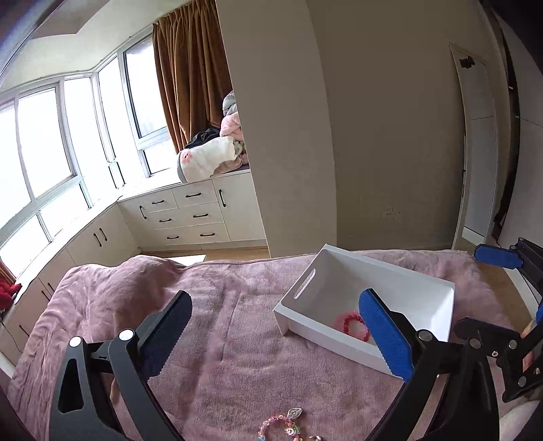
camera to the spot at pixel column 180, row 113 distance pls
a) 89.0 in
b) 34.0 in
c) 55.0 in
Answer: c
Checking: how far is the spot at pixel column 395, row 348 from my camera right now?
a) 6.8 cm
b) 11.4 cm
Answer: a
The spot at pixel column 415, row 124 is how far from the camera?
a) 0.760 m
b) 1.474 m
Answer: a
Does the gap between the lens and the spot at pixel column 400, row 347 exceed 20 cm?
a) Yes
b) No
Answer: b
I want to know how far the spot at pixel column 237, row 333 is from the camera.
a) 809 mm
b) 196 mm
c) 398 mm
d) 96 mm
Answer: c
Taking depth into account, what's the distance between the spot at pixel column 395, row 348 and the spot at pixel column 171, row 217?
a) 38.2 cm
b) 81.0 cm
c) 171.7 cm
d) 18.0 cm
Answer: c
